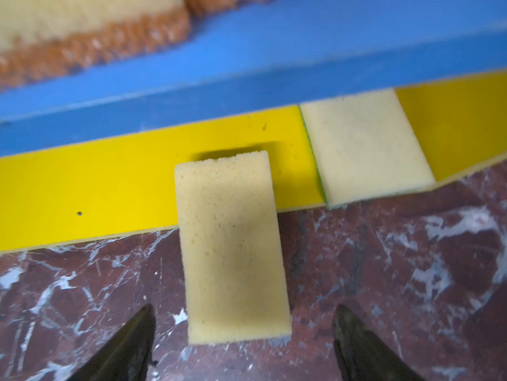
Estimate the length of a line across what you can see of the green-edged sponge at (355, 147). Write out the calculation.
Actual size ≈ 7.3 cm
Edges: (315, 159), (414, 131)
Size in the image = √((414 - 315)² + (159 - 131)²) = 103 px
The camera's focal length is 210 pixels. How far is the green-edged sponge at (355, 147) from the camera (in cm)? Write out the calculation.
Depth = focal length · actual size / size in the image = 210 · 7.3 / 103 = 14.9 cm
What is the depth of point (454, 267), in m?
0.157
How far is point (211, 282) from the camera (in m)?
0.138
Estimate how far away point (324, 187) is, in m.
0.156
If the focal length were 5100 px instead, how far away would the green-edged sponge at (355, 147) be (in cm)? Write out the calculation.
Depth = focal length · actual size / size in the image = 5100 · 7.3 / 103 = 361.5 cm
